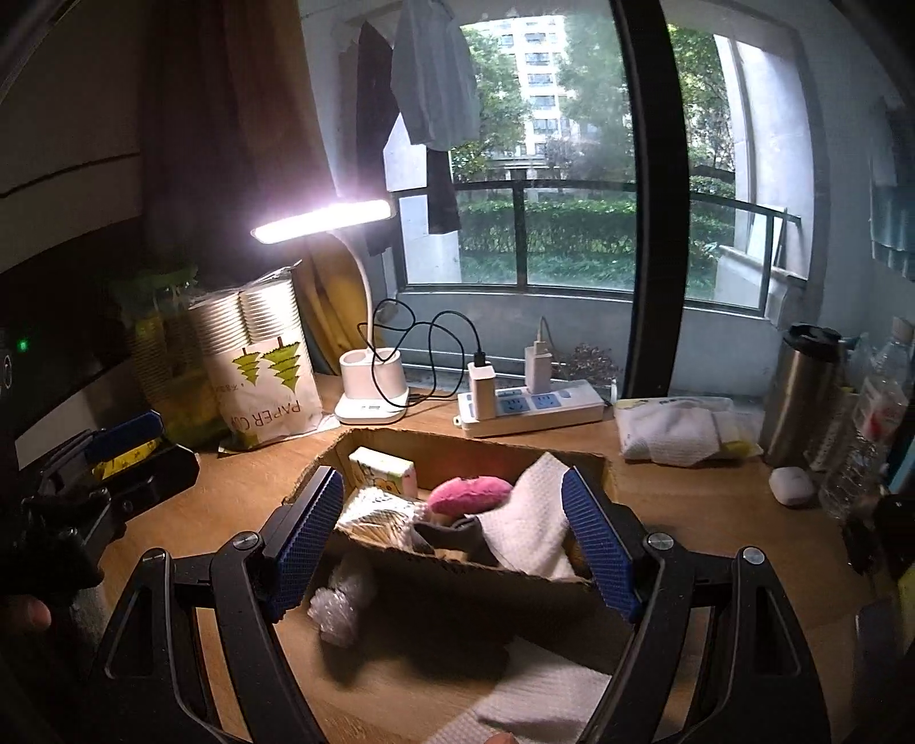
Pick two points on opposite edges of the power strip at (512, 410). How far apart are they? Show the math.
True size ≈ 19.9 cm
Edges: (454, 417), (603, 400)
Apparent size = √((603 − 454)² + (417 − 400)²) = 150 px
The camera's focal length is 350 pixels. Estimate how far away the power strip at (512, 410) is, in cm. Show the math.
Depth = focal length × true size / apparent size = 350 × 19.9 / 150 = 46.4 cm
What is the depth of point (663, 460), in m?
0.340
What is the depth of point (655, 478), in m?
0.329
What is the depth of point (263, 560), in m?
0.067
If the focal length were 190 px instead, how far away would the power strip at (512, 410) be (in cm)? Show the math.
Depth = focal length × true size / apparent size = 190 × 19.9 / 150 = 25.2 cm
